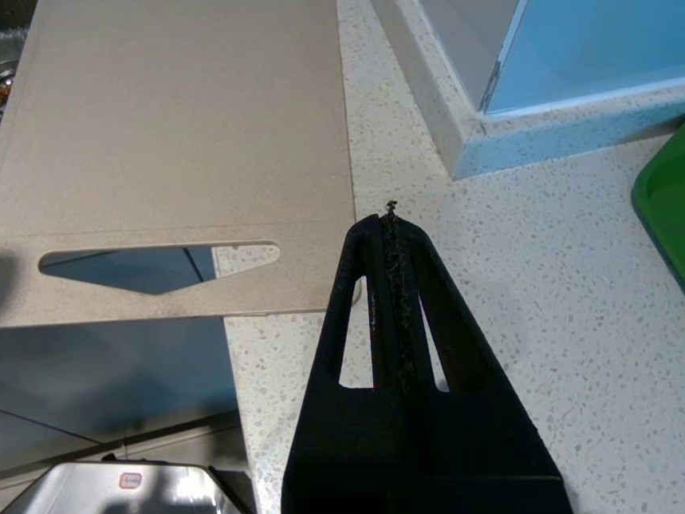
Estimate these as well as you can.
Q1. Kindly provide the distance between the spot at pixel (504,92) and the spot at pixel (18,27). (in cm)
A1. 69.1

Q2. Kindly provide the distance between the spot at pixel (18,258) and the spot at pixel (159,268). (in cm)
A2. 8.6

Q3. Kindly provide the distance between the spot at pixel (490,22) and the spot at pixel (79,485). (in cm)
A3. 91.5

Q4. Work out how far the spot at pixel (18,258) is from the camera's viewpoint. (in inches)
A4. 12.6

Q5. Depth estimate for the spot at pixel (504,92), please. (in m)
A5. 0.313

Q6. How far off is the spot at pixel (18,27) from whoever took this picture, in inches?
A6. 27.0

